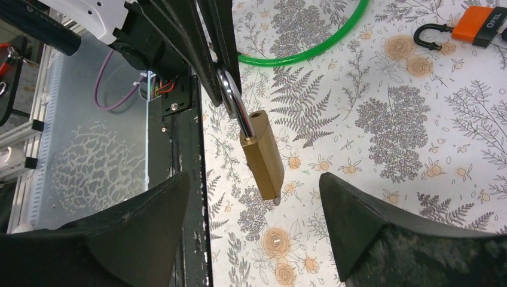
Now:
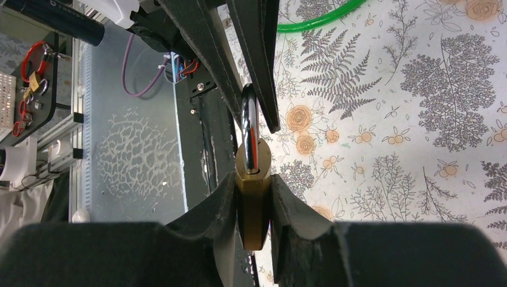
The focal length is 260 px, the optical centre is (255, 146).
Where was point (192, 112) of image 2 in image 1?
[163, 130]
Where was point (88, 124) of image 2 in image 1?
[48, 133]
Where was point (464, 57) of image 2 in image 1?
[405, 104]
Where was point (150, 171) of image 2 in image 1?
[112, 186]
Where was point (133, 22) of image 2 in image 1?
[115, 38]
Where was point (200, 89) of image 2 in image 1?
[174, 109]
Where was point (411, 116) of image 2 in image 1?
[363, 150]
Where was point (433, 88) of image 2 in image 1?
[381, 127]
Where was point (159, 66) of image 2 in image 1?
[134, 83]
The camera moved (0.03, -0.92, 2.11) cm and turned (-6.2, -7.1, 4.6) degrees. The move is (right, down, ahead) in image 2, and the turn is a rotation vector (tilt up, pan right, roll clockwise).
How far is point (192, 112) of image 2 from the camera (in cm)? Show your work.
Same point in image 1: (163, 130)
Lens distortion: small
Corrected for the turn = (163, 130) rotated by (6.2, 7.1, -4.6) degrees = (195, 109)
Shift in x = 195 − 192 = 3 px, too small to triangulate
Depth by eye ≈ 49.3 cm
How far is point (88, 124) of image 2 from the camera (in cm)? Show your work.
Same point in image 1: (48, 133)
Lens distortion: small
Corrected for the turn = (48, 133) rotated by (6.2, 7.1, -4.6) degrees = (93, 121)
Shift in x = 93 − 88 = 5 px, too small to triangulate
Depth by eye ≈ 71.8 cm
